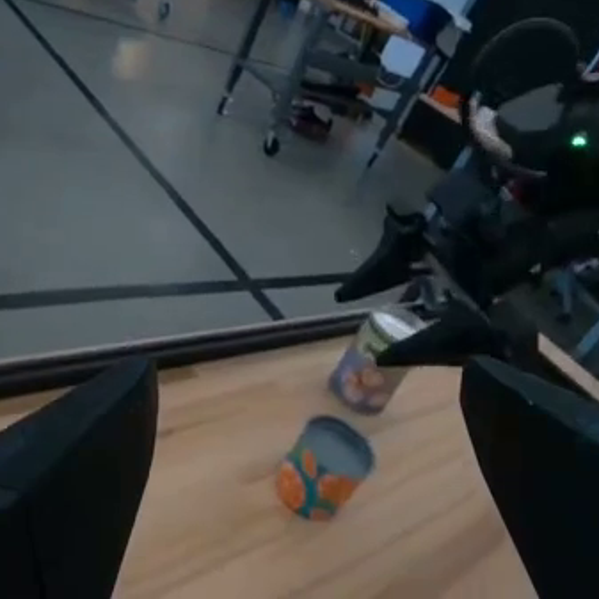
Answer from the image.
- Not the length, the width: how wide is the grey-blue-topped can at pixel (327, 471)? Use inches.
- About 2.3 in
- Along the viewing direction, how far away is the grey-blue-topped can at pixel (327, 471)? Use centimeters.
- About 44.3 cm
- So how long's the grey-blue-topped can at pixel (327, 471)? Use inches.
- About 3.3 in
